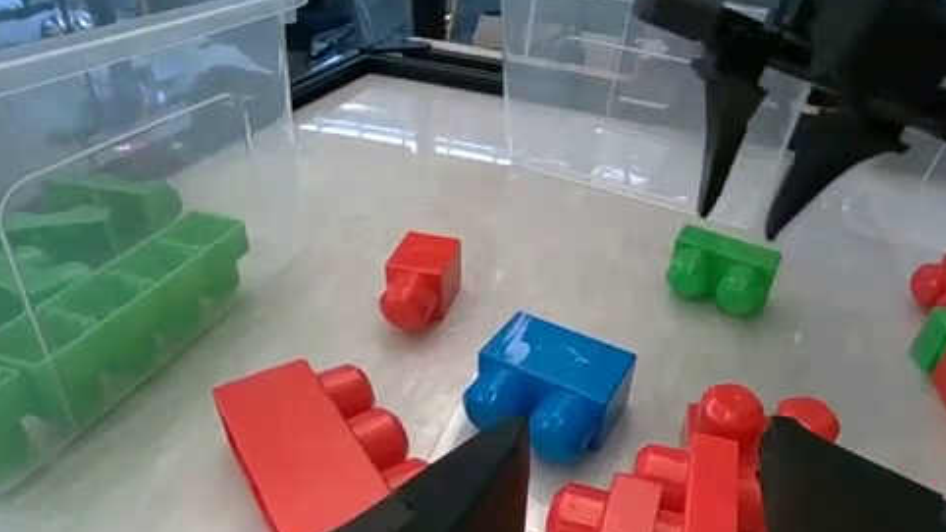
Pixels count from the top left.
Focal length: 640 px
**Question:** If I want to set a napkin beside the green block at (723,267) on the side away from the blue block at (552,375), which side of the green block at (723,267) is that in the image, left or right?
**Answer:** right

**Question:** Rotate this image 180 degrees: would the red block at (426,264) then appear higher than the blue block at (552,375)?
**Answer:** no

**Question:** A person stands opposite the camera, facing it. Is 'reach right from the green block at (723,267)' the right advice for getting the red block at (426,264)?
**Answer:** yes

